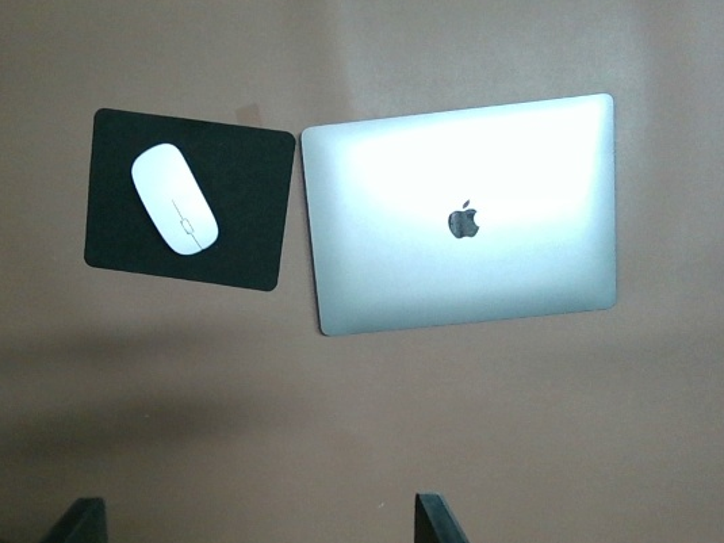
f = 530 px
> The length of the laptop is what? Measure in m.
0.303
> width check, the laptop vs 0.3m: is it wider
No
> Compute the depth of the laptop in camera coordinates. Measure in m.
0.524
